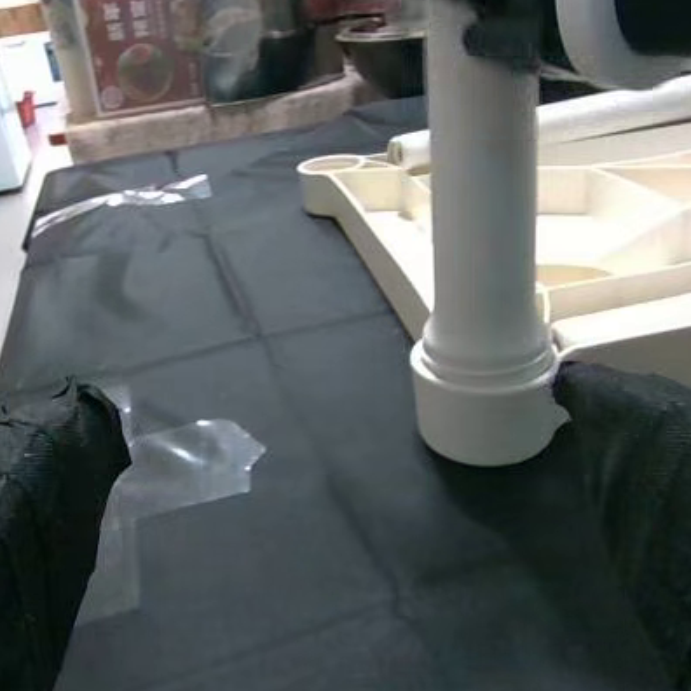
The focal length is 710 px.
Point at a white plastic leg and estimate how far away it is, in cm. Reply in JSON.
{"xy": [485, 360], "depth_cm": 25.4}
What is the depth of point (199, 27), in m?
1.15
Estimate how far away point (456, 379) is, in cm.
26.0
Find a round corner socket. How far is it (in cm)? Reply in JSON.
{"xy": [501, 423], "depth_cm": 25.6}
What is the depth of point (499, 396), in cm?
25.2
